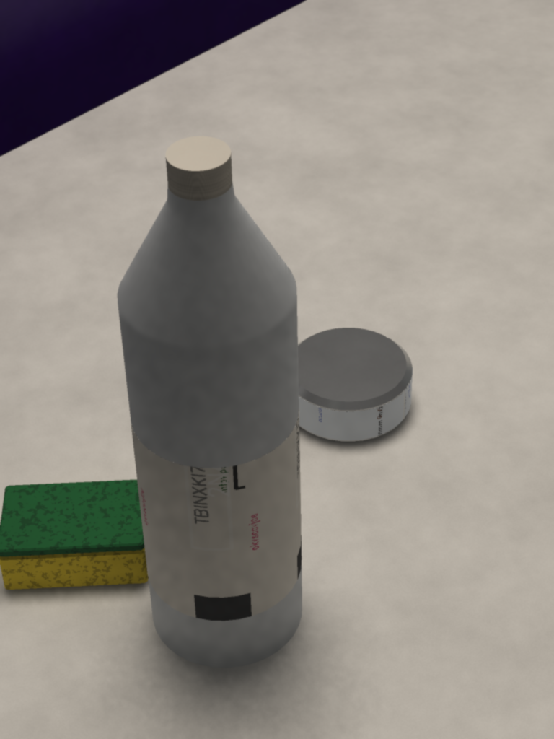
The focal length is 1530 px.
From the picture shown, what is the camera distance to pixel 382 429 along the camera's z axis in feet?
3.287

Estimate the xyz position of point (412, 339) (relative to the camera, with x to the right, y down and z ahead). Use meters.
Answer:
(0.097, -0.021, 1.088)

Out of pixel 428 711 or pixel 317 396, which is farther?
pixel 317 396

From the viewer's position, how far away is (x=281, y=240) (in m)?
1.185

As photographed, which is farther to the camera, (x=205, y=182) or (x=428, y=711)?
(x=428, y=711)

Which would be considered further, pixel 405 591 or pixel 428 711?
pixel 405 591

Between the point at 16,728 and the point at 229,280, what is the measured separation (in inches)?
11.55

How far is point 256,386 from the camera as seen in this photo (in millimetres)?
740

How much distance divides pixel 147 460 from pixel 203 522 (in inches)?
1.70

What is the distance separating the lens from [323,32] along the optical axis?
1.447 meters

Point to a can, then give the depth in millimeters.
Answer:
[353,384], 998 millimeters

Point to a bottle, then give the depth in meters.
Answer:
[215, 418], 0.744 meters

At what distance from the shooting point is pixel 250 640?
854mm

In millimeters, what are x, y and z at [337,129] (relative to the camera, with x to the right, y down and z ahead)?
(52, -205, 1310)

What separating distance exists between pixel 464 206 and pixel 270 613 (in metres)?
0.479

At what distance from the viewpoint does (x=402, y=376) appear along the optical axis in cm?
100.3

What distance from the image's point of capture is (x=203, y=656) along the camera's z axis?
86.1 cm

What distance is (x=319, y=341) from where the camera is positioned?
103.2 centimetres

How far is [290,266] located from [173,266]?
452mm
